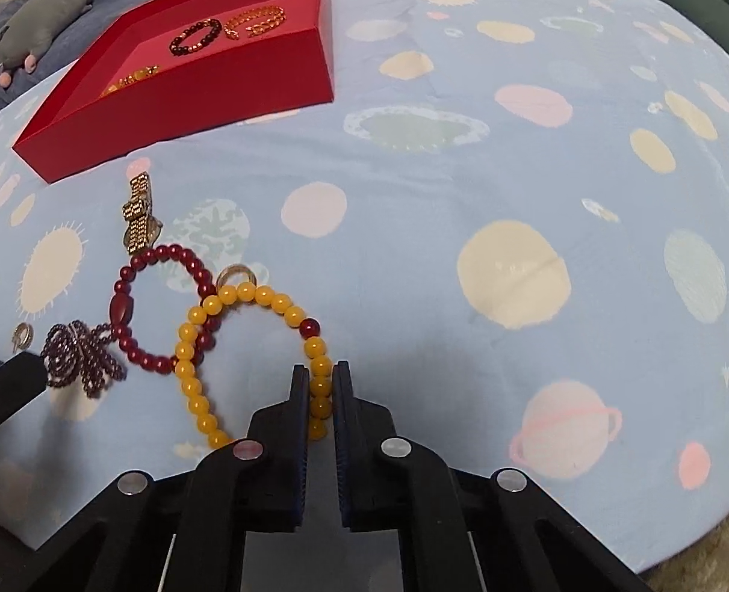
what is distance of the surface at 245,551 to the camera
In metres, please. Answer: The camera is 0.102 metres from the surface at 245,551.
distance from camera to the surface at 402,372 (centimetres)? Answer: The surface at 402,372 sits about 12.6 centimetres away.
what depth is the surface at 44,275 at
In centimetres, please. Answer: It's about 16.7 centimetres away.
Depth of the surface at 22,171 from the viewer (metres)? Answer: Somewhere near 0.234 metres.
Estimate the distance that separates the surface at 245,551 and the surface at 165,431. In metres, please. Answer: Straight line: 0.056 metres.
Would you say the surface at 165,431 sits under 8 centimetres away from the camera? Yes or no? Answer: No.
